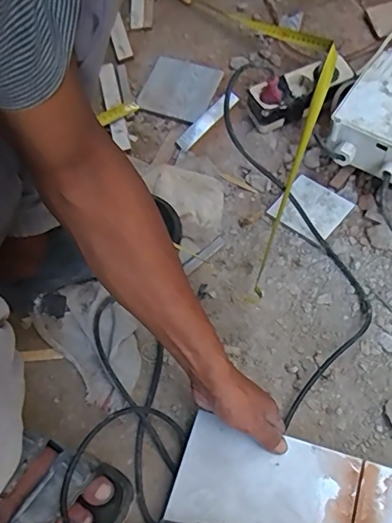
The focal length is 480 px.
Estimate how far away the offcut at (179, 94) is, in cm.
76.9
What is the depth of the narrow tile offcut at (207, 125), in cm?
74.0
